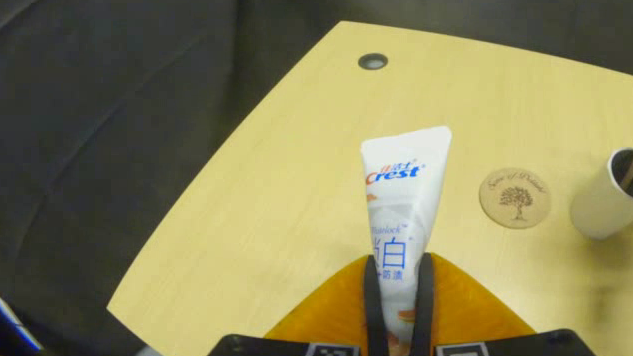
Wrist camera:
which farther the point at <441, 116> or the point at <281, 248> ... the point at <441, 116>
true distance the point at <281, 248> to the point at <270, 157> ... 16.1 centimeters
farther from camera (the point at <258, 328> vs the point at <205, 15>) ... the point at <205, 15>
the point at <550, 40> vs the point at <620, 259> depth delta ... 27.8 centimeters
